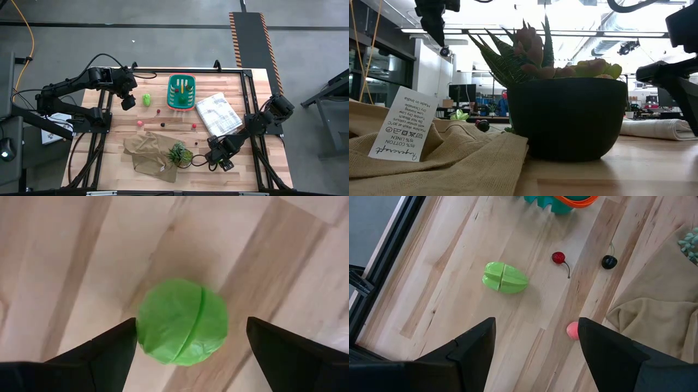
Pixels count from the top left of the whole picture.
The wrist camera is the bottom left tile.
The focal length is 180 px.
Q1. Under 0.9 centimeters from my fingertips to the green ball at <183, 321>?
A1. No.

